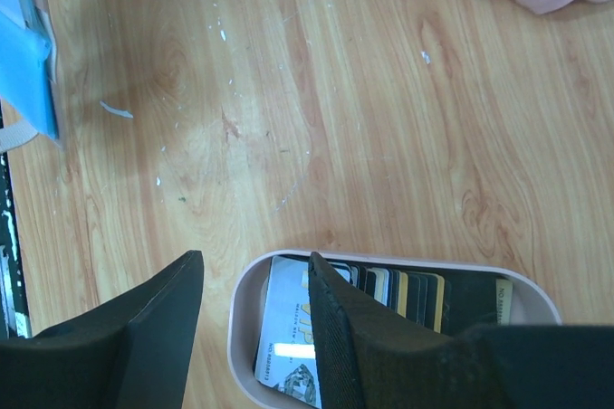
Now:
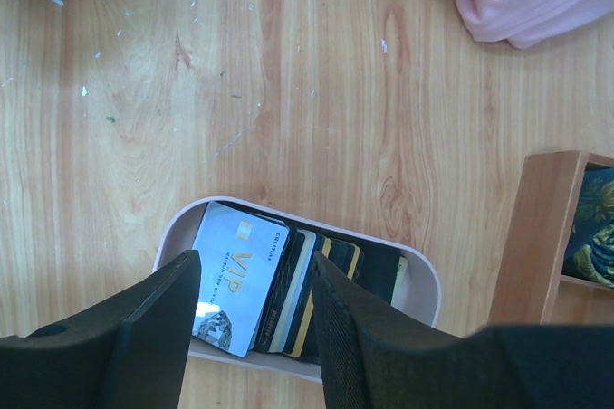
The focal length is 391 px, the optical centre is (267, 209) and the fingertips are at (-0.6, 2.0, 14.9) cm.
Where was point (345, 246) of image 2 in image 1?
[425, 278]
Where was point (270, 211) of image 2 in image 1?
[328, 256]
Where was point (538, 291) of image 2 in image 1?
out of view
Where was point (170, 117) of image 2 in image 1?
[230, 185]
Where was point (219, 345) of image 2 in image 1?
[306, 400]
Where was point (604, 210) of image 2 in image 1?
out of view
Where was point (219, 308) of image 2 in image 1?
[299, 361]
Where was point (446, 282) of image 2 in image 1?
[578, 300]
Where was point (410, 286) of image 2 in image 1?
[524, 311]
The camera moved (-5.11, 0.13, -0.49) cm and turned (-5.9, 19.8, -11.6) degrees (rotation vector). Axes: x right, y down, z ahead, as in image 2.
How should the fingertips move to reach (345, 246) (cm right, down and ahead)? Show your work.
In image 1: (425, 278)
Lens distortion: small
Without the rotation = (425, 278) rotated by (5.9, -19.8, 11.6) degrees = (270, 248)
Parallax in x = 270 - 345 = -75 px
Pixels from centre = 270 - 267 = 3 px
Depth = (focal length × move right - pixels from centre × move ahead) / parallax = (391 × (-5.11) - 3 × (-0.49)) / (-75) = (-1998.01 - (-1.47)) / (-75) = -1996.54 / (-75) = 26.6 cm
Right of the camera = (x - centre x) × depth / focal length = (345 - 267) × 26.6 / 391 = 5.3 cm
Down from the camera = (y - centre y) × depth / focal length = (246 - 209) × 26.6 / 391 = 2.5 cm
Offset = (right, down, depth) - fingertips = (5.3, 2.5, 26.6) - (-0.6, 2.0, 14.9) = (5.9, 0.5, 11.7) cm
Would the fingertips close on that exact spot? no
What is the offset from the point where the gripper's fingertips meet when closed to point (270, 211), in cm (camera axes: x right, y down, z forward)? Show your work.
In image 1: (328, 256)
Lens distortion: small
Without the rotation = (328, 256) rotated by (5.9, -19.8, 11.6) degrees = (186, 213)
Parallax in x = 186 - 270 = -84 px
Pixels from centre = 186 - 267 = -81 px
Depth = (focal length × move right - pixels from centre × move ahead) / parallax = (391 × (-5.11) - (-81) × (-0.49)) / (-84) = (-1998.01 - 39.69) / (-84) = -2037.7 / (-84) = 24.3 cm
Right of the camera = (x - centre x) × depth / focal length = (270 - 267) × 24.3 / 391 = 0.2 cm
Down from the camera = (y - centre y) × depth / focal length = (211 - 209) × 24.3 / 391 = 0.1 cm
Offset = (right, down, depth) - fingertips = (0.2, 0.1, 24.3) - (-0.6, 2.0, 14.9) = (0.8, -1.9, 9.4) cm
Would the fingertips close on that exact spot? no
